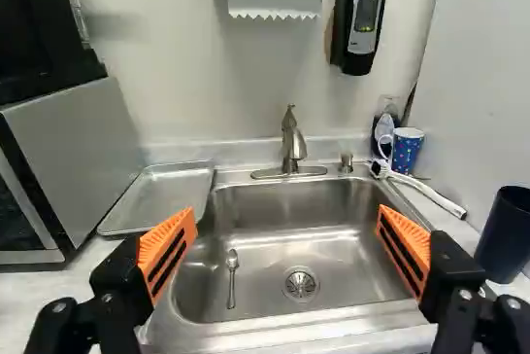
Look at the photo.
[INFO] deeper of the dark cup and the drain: drain
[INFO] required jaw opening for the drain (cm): 9
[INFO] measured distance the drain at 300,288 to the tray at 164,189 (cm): 50
